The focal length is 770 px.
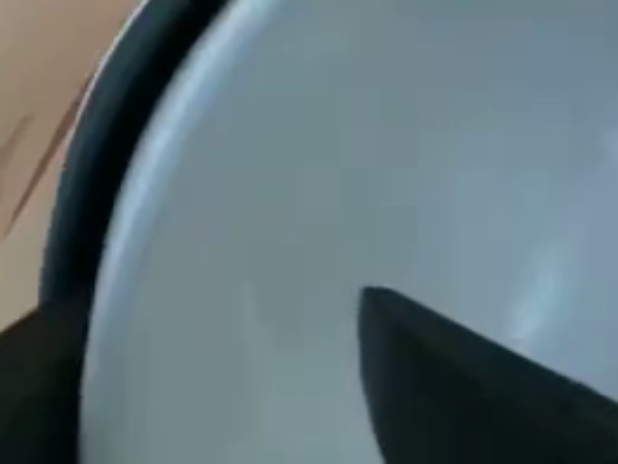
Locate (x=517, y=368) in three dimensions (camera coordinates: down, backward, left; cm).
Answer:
(1.4, -8.4, -2.1)

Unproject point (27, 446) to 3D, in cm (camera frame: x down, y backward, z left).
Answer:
(2.0, -6.9, 2.6)

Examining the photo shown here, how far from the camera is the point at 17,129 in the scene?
0.246 meters

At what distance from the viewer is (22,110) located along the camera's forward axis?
0.802 ft

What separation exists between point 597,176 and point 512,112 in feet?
0.077

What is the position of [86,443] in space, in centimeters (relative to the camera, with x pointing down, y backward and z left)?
(2.6, -9.1, 2.7)

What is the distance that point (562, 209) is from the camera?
157 millimetres

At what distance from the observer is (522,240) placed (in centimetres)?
15.6

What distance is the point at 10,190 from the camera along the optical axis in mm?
250

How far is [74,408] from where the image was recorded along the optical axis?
0.088m

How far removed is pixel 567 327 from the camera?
16.3 cm

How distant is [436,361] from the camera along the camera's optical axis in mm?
85

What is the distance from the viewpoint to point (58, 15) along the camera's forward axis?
0.790ft
